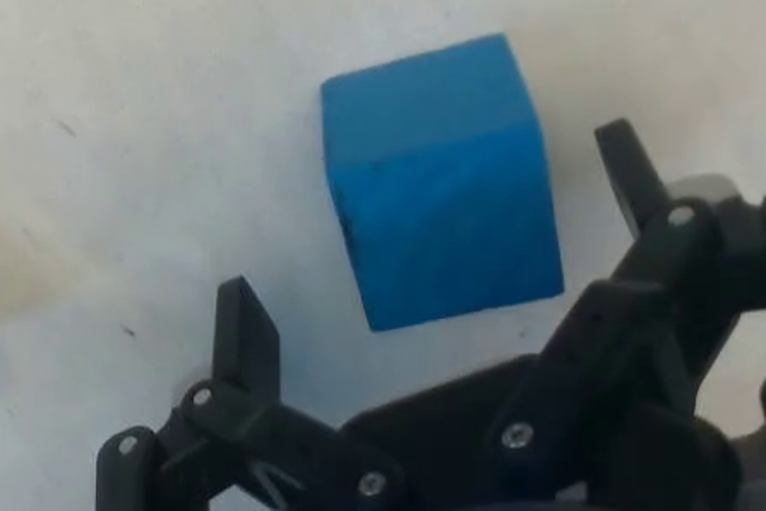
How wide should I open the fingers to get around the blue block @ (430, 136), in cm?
4.8 cm.
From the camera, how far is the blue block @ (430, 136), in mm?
237 mm.
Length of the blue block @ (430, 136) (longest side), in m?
0.067 m.
